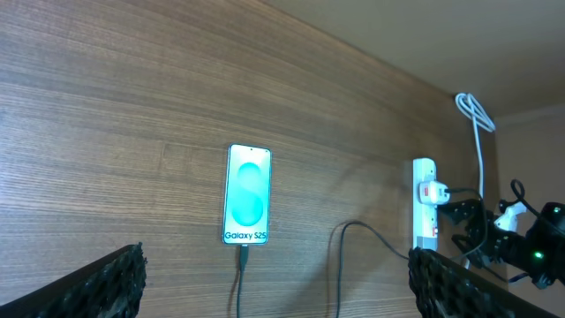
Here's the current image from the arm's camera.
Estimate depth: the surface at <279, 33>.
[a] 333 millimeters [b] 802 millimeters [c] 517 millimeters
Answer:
c
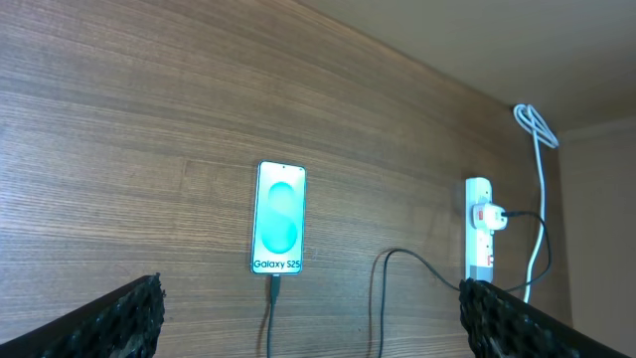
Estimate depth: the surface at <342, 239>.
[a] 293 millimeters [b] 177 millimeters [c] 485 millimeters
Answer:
c
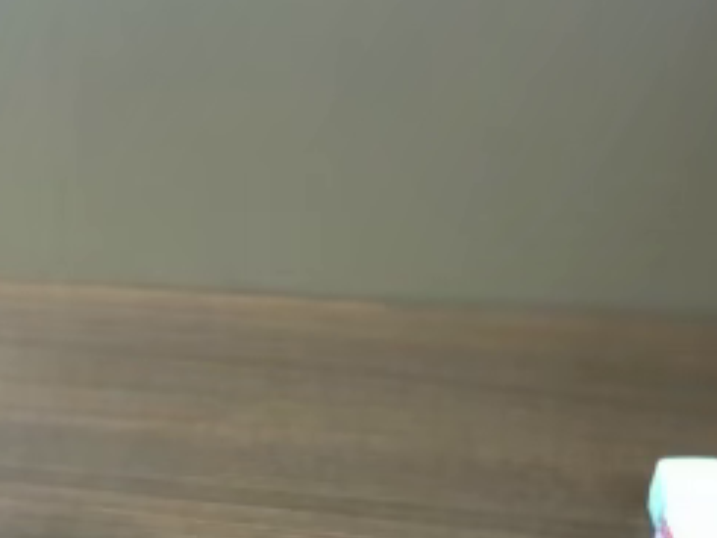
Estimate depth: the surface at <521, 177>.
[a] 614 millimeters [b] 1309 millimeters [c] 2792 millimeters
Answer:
a
